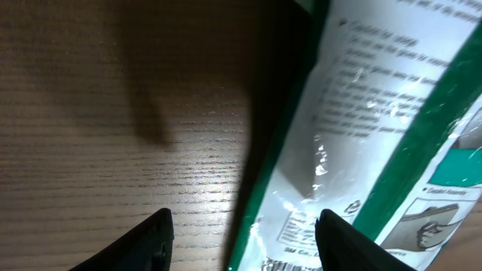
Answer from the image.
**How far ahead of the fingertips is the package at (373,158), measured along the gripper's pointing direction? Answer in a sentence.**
In the pointing direction, the distance still to close between the jaws and the package at (373,158) is 1.7 centimeters.

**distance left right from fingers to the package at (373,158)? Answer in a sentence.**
Measured sideways from the fingers, the position of the package at (373,158) is 5.6 centimeters right.

